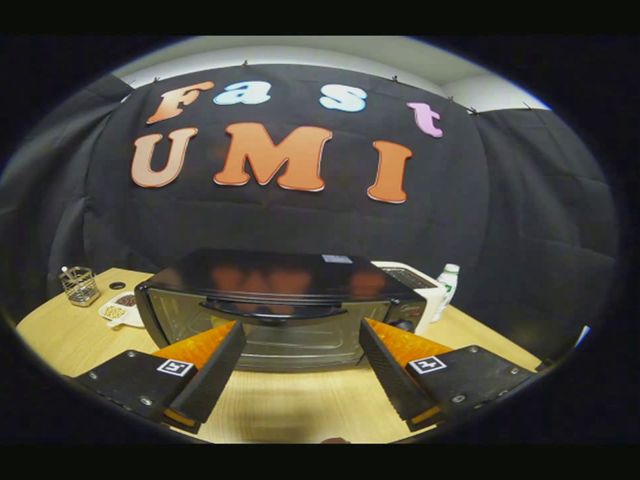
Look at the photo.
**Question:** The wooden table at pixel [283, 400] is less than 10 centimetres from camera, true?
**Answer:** no

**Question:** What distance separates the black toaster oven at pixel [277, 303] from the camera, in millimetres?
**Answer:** The black toaster oven at pixel [277, 303] sits about 236 millimetres away.

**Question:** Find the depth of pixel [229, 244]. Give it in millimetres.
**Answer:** Somewhere near 669 millimetres.

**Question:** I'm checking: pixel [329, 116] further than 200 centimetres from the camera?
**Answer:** no

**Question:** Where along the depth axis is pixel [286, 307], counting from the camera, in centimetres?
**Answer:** The camera is 23.4 centimetres from pixel [286, 307].

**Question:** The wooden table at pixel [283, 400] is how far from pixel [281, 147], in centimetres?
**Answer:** Looks like 76.1 centimetres.

